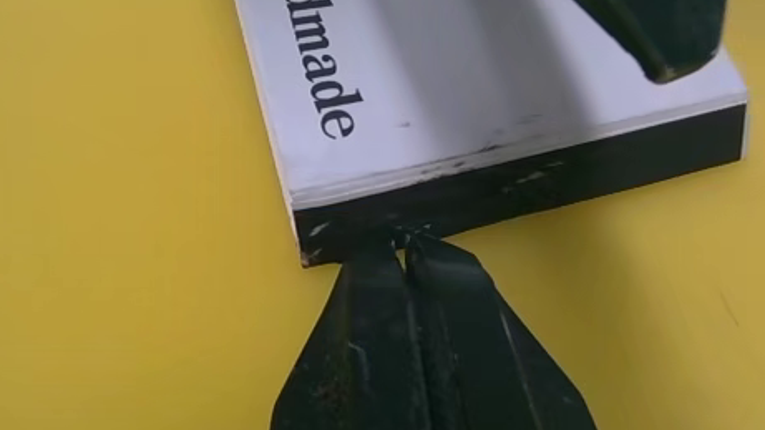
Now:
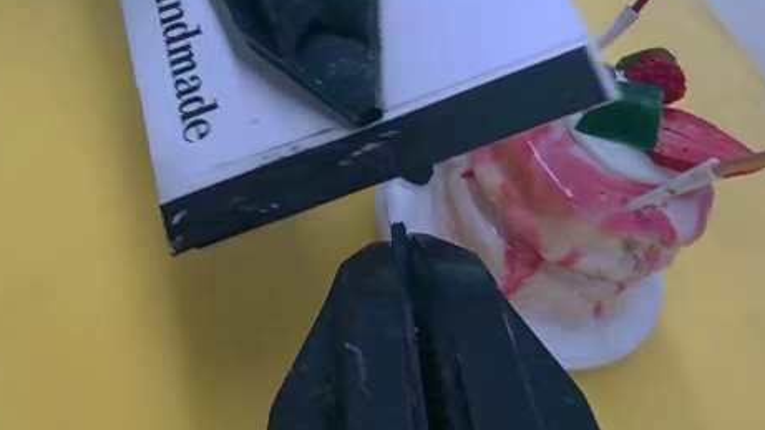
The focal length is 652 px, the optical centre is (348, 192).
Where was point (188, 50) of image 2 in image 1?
moved
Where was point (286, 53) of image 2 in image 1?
moved
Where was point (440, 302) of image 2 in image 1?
on the gripper
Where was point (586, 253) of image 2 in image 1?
out of view
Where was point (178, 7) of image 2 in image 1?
moved
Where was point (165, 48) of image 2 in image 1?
moved
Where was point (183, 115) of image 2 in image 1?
moved
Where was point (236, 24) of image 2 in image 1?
moved
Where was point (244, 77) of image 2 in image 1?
moved
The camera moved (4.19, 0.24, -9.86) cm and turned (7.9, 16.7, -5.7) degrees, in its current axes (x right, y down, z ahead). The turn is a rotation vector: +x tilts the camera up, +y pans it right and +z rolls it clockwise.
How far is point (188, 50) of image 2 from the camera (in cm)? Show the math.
Same point in image 1: it moved, so can't triangulate
Depth ~ 12.6 cm
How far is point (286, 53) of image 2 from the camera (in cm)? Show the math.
Same point in image 1: it moved, so can't triangulate
Depth ~ 11.7 cm
